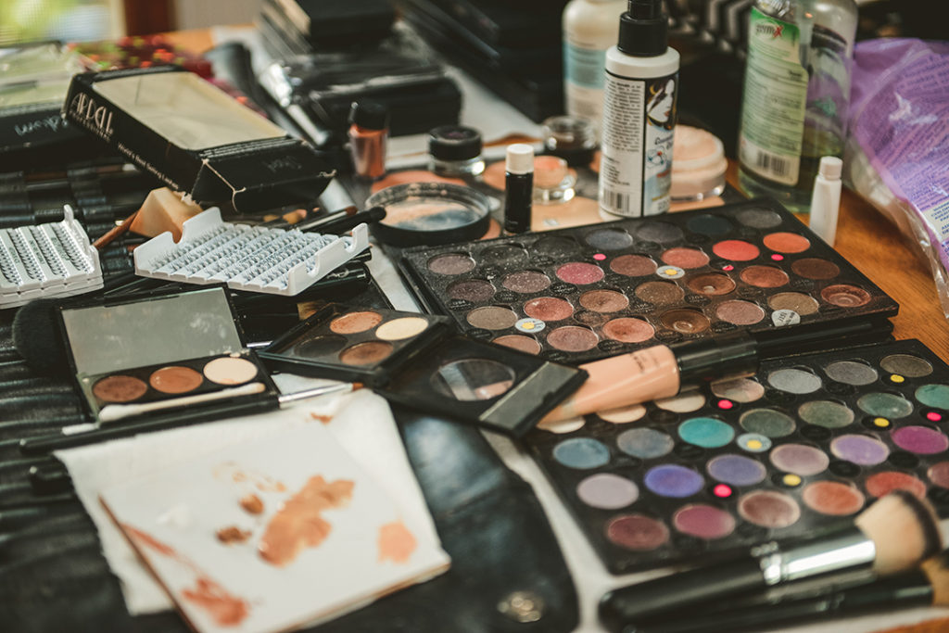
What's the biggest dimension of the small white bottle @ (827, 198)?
around 4.2 centimeters
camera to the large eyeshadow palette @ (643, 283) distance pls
around 74.4 centimeters
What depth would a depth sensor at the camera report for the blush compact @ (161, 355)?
around 67.6 centimeters
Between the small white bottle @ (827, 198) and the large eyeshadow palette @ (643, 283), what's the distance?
around 11.3 centimeters
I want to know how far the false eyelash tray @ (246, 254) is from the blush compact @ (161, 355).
around 8.6 centimeters
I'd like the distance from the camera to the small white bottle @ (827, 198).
around 78.8 centimeters
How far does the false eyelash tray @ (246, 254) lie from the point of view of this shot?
around 74.5 centimeters
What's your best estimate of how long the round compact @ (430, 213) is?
around 6.3 centimeters
